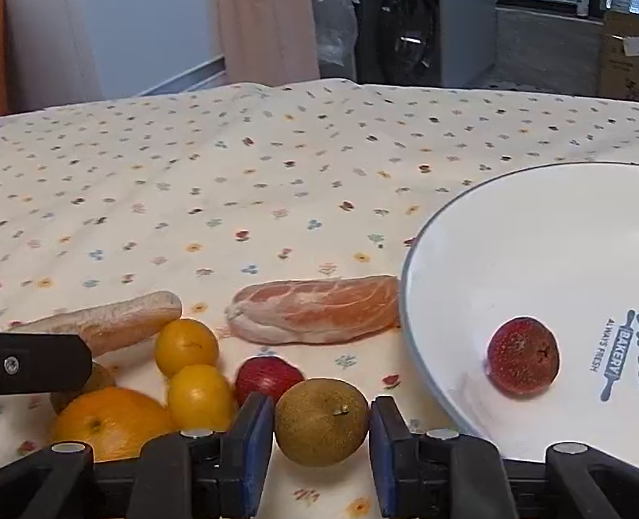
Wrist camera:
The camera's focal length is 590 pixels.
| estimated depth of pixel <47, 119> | 20.3 inches |
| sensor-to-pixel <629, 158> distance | 13.7 inches |
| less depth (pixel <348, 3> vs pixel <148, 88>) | pixel <148, 88> |
